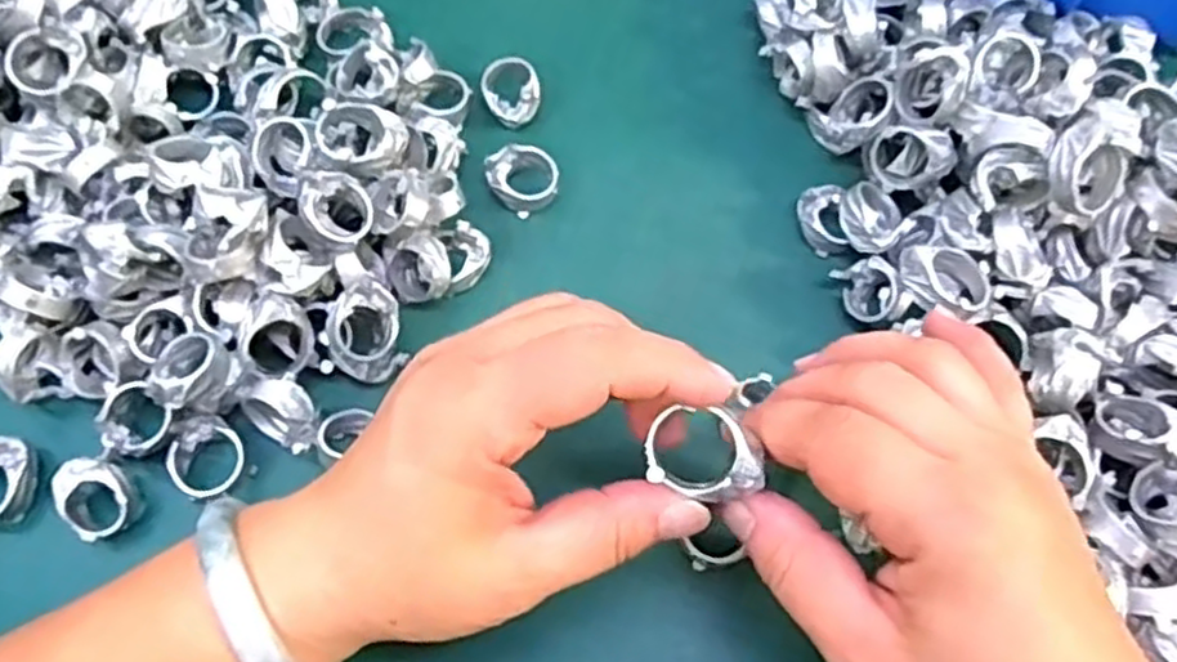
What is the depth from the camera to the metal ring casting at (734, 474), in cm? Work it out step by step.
Opposite edges: (644, 453), (763, 453)
Physical size across the view ≈ 3.2 cm
Size in the image = 763 - 644 = 119 px
Focal length ≈ 890 px
Depth = focal length · physical size / size in the image = 890 · 3.2 / 119 = 23.9 cm
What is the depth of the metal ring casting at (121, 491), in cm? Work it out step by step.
Opposite edges: (52, 499), (140, 500)
Physical size across the view ≈ 3.0 cm
Size in the image = √((140 - 52)² + (500 - 499)²) = 88 px
Depth = focal length · physical size / size in the image = 890 · 3.0 / 88 = 30.3 cm
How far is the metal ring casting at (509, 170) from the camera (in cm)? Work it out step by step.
Opposite edges: (484, 177), (559, 177)
Physical size across the view ≈ 3.0 cm
Size in the image = 559 - 484 = 75 px
Depth = focal length · physical size / size in the image = 890 · 3.0 / 75 = 35.6 cm
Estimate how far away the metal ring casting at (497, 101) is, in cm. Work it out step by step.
Opposite edges: (511, 56), (511, 128)
Physical size across the view ≈ 3.0 cm
Size in the image = 128 - 56 = 72 px
Depth = focal length · physical size / size in the image = 890 · 3.0 / 72 = 37.1 cm
